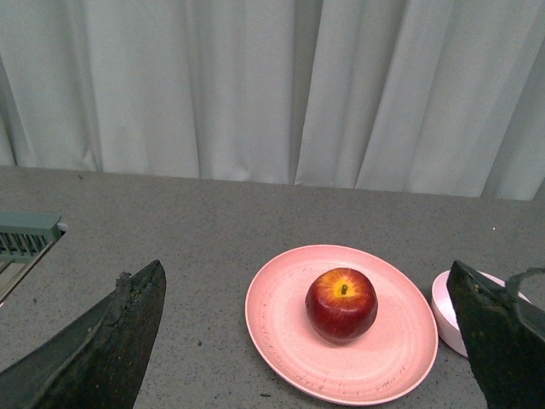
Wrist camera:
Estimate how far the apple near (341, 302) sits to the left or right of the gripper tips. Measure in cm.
6.5 cm right, more or less.
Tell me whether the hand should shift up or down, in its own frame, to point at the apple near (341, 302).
Move the gripper down.
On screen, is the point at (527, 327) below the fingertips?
Yes.
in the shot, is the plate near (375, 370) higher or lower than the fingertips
In the shot, the plate near (375, 370) appears lower than the fingertips.
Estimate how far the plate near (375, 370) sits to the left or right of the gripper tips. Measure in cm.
10.5 cm right, more or less.
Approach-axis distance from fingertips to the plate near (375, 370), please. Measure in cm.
15.5 cm in the pointing direction.
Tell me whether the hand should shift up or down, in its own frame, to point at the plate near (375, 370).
You'd move down.
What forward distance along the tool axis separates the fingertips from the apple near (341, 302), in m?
About 0.185 m along the axis.
